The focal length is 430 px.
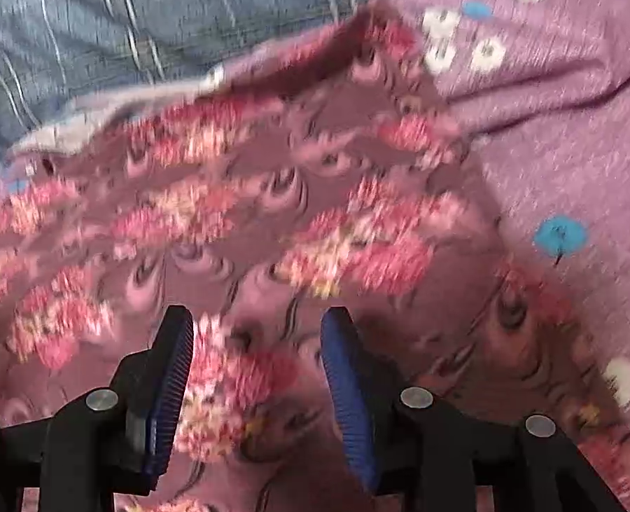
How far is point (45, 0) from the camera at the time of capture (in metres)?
0.25

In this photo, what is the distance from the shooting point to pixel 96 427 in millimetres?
69

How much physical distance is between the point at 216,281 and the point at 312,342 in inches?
1.97

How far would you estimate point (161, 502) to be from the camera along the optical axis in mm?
131

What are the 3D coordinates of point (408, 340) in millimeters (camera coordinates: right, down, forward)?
(31, 28, 136)

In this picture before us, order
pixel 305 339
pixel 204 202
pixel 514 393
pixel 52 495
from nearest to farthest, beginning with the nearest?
pixel 52 495 < pixel 514 393 < pixel 305 339 < pixel 204 202

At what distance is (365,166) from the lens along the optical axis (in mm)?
194

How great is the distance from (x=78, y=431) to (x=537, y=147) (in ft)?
0.70

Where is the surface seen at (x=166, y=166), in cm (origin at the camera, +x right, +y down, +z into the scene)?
(-9.1, -5.5, 24.9)

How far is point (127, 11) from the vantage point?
259mm

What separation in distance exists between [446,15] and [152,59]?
0.697ft

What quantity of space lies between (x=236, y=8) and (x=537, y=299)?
0.26 m

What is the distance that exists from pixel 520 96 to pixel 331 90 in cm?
10.6

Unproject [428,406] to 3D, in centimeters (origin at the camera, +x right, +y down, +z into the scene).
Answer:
(2.4, 3.1, 8.2)

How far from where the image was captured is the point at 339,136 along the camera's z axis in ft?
0.69

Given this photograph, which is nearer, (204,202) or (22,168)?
(204,202)

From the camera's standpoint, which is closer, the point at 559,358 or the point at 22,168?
the point at 559,358

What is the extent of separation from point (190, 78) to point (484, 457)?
291mm

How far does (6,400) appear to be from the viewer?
6.55 inches

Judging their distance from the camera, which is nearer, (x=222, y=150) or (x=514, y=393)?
(x=514, y=393)

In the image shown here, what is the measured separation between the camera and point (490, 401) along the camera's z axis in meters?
0.12

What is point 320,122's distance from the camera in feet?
0.72

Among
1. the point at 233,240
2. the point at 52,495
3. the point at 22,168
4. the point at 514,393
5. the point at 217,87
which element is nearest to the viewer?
the point at 52,495
